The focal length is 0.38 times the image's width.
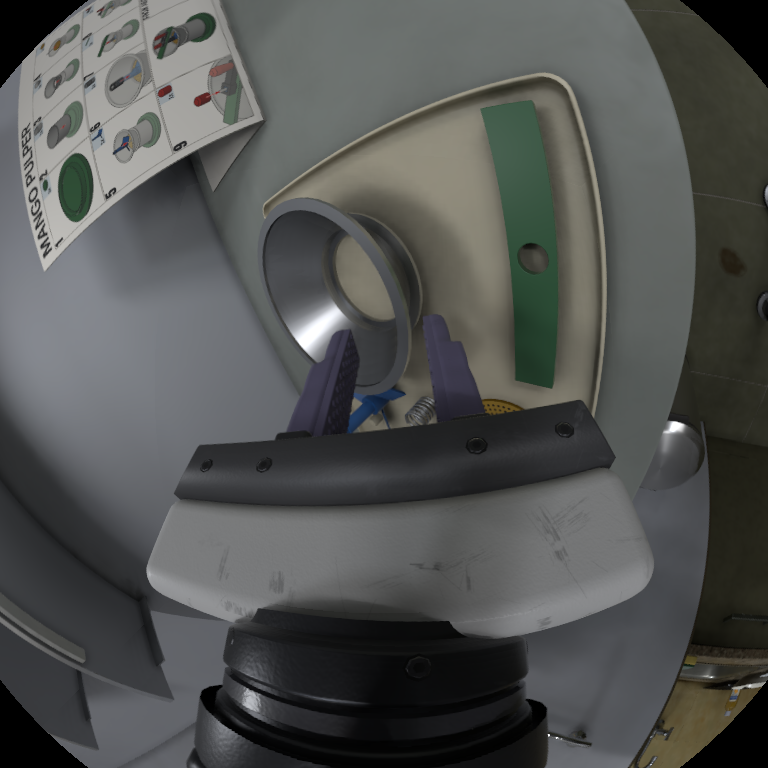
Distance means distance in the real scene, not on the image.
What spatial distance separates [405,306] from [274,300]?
0.156 metres

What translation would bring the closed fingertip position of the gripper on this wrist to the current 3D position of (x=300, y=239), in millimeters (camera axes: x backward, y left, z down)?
(-65, 72, -96)

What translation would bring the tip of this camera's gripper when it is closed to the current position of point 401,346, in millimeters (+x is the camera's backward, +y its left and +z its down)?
(-26, -8, 1)

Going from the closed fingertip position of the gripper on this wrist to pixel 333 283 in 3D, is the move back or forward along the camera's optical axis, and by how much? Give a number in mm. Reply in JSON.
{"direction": "forward", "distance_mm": 120}

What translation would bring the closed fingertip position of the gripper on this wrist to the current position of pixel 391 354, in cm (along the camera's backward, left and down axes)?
(-7.1, -0.3, 0.1)

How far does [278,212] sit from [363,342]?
0.444 ft

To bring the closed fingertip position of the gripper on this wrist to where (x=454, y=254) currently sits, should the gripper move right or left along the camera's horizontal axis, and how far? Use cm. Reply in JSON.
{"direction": "right", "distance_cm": 4.4}

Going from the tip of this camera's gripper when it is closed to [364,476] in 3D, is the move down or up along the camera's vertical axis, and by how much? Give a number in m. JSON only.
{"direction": "down", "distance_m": 0.043}

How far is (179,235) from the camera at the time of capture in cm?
33.9

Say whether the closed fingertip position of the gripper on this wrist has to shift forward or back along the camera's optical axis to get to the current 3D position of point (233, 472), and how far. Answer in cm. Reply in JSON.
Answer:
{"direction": "back", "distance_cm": 8.5}

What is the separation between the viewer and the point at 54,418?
22.7 cm

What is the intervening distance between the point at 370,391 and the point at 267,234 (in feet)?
0.499

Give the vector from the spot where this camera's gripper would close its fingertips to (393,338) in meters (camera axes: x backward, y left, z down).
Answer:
(-0.081, -0.005, -0.013)

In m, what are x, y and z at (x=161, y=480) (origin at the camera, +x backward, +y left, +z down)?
(-0.369, 0.370, 0.160)

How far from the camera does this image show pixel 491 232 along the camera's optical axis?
0.500 ft

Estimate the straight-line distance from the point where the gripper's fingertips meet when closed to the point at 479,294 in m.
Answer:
0.080

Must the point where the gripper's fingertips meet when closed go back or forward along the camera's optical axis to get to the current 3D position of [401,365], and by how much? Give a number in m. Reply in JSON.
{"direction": "forward", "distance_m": 0.038}

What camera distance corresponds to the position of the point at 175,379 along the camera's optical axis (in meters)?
0.379

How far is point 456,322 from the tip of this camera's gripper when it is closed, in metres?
0.084

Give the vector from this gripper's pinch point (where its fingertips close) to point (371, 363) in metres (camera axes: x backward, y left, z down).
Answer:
(-0.095, 0.014, 0.006)
